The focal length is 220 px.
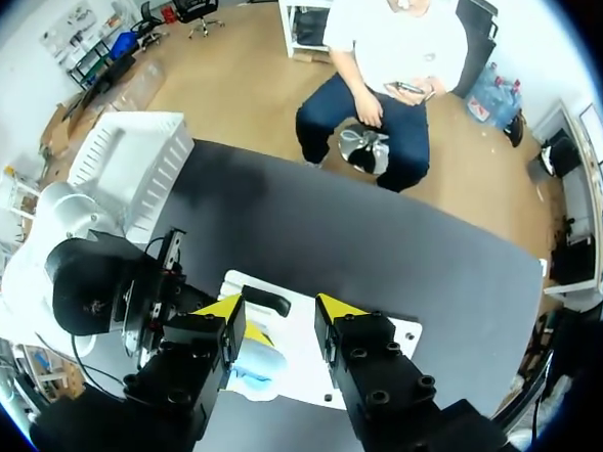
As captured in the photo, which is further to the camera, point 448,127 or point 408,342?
point 448,127

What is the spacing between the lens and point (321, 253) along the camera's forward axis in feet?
0.988

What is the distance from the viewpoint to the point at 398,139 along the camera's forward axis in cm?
65.7

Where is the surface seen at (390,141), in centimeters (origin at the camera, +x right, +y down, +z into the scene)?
(32.2, -29.8, 68.8)

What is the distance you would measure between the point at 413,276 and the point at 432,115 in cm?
152.1

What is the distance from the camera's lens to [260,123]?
49.90 inches

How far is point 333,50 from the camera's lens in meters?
0.636

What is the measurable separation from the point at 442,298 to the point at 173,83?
2373 millimetres

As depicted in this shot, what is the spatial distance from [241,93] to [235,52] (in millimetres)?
712

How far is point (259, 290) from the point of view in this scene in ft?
0.855

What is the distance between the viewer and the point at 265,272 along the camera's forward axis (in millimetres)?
298

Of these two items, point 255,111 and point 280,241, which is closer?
point 280,241

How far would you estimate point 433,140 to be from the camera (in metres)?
1.172

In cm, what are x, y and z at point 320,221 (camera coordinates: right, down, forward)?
(2.8, -0.7, 31.2)

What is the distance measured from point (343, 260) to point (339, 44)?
79.0cm

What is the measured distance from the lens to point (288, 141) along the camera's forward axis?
1225 millimetres

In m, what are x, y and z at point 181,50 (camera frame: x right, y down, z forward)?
(-1.391, -2.107, 1.642)

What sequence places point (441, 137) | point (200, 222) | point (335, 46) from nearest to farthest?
point (200, 222)
point (335, 46)
point (441, 137)

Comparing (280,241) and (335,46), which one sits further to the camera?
(335,46)

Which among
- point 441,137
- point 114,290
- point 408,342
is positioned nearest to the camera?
point 114,290

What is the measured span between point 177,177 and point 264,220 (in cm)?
19.1

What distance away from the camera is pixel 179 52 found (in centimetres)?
163.4

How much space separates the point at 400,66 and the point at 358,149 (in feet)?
2.101
